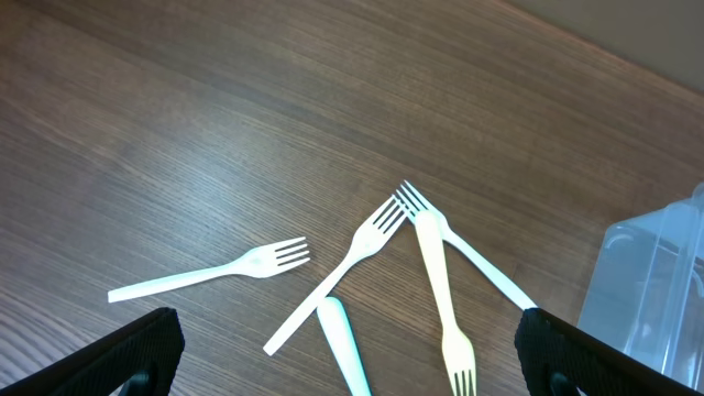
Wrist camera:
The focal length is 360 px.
- farthest of the surface at x=614, y=56 and the surface at x=207, y=348: surface at x=614, y=56
- camera-nearest of the surface at x=321, y=40 and the surface at x=55, y=371: surface at x=55, y=371
- 3D distance between the surface at x=297, y=160 and the surface at x=207, y=348 (cm): 18
- direct distance the surface at x=614, y=56–the surface at x=321, y=40 (cm): 34
- closest between the surface at x=176, y=343 and the surface at x=271, y=35: surface at x=176, y=343
- estimated depth of the surface at x=297, y=160 (cm): 34
- distance between the surface at x=271, y=35 and the surface at x=176, y=343 (cm): 36
